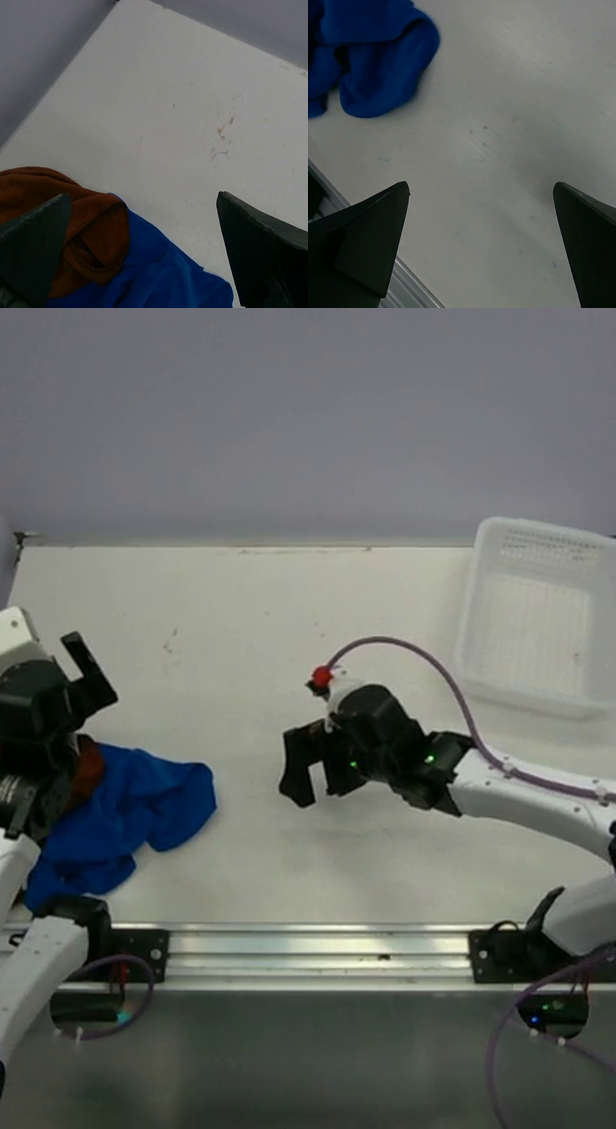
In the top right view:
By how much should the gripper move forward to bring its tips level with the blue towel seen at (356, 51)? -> Around 0.172 metres.
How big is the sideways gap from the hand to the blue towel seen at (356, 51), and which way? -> 0.132 metres left.
